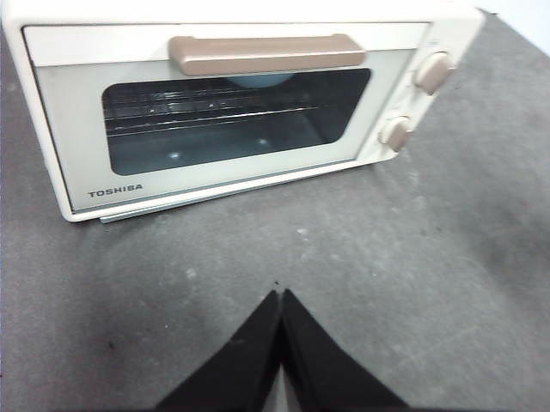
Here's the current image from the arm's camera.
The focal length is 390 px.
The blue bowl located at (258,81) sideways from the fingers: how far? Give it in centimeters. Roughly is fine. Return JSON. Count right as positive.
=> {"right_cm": -2}
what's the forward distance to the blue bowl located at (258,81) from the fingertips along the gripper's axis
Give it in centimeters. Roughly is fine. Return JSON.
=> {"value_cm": 21}
